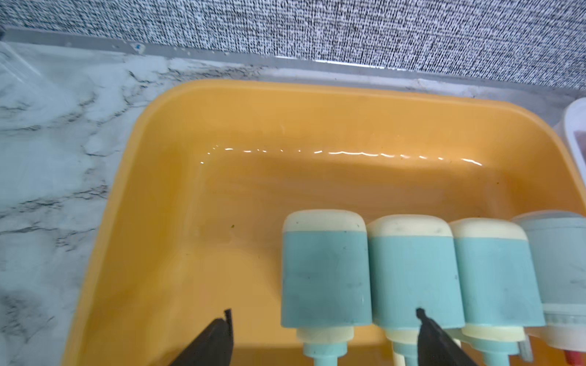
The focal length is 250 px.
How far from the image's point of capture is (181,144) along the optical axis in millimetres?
223

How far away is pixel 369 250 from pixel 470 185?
0.580ft

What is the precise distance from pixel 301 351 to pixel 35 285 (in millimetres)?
212

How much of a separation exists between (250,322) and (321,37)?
31.1 centimetres

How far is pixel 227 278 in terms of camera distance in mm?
211

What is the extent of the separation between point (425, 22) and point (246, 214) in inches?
11.91

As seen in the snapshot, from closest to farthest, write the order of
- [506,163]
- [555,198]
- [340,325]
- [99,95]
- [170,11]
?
1. [340,325]
2. [555,198]
3. [506,163]
4. [99,95]
5. [170,11]

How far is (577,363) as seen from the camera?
0.442 ft

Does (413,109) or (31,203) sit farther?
(31,203)

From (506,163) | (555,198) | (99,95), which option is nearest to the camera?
(555,198)

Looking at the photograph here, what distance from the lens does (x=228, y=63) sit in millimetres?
318

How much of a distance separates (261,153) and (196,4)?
187 millimetres

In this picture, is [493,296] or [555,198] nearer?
[493,296]

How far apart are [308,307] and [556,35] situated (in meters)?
0.440

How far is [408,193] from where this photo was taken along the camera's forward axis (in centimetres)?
24.1

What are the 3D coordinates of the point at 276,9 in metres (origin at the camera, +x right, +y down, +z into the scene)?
(-0.017, -0.190, 0.298)

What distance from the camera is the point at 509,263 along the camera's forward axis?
0.467ft

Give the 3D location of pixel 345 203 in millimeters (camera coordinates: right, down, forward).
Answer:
(53, 19, 236)

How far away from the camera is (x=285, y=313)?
132 millimetres

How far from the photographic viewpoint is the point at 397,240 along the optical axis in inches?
5.65

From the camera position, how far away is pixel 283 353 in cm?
19.1

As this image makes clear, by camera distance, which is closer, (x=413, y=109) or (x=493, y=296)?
(x=493, y=296)

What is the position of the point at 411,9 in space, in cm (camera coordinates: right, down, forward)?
(14.2, -19.2, 28.3)
